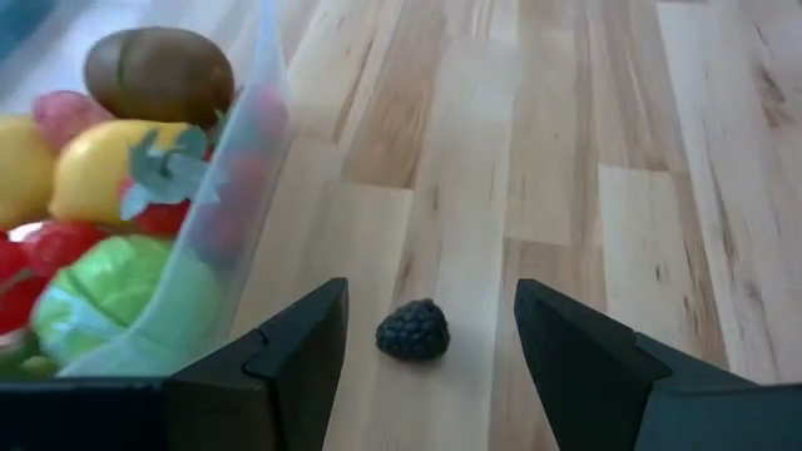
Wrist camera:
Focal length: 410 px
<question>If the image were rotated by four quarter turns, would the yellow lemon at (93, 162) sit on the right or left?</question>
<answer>left</answer>
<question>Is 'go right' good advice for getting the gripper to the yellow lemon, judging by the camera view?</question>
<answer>no</answer>
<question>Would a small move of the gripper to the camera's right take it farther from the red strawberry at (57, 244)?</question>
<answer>yes</answer>
